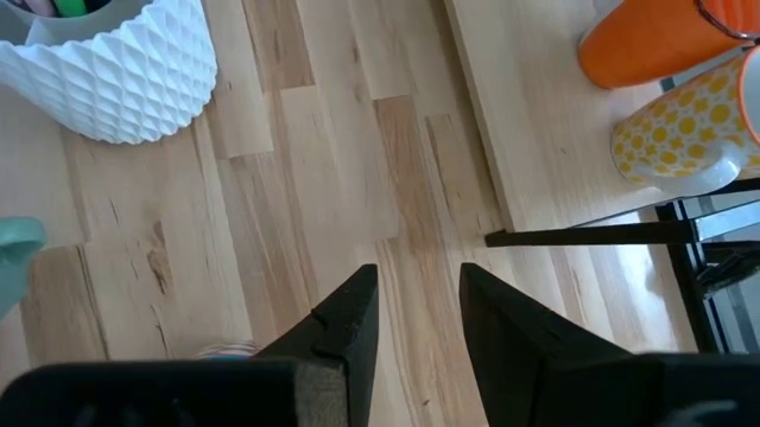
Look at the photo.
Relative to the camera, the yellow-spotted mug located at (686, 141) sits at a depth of 27 cm.
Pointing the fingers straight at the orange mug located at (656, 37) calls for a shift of 18 cm to the right and 8 cm up.
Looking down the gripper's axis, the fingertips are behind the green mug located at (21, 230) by 8 cm.
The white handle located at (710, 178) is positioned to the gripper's right.
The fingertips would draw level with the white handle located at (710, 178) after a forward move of 17 cm.
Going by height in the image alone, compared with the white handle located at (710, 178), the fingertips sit lower.
